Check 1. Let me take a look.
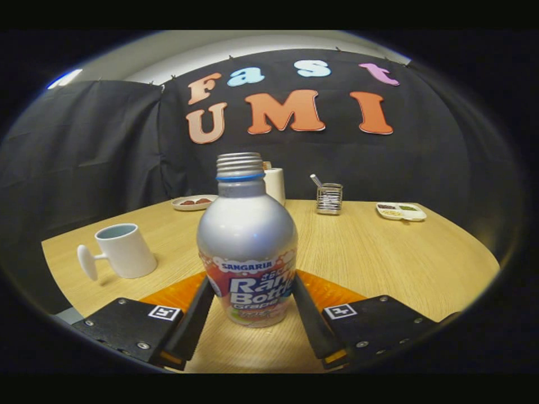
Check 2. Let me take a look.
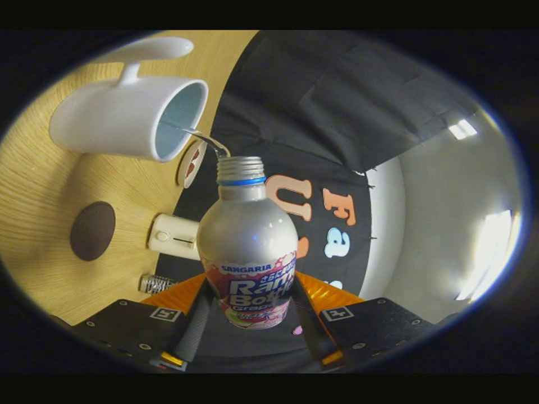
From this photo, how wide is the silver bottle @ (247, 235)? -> 6 centimeters
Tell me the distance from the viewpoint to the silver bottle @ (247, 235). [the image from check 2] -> 9 centimeters
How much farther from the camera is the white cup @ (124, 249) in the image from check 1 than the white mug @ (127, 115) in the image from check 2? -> 16 centimeters
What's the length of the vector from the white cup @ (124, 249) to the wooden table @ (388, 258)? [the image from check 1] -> 42 centimeters
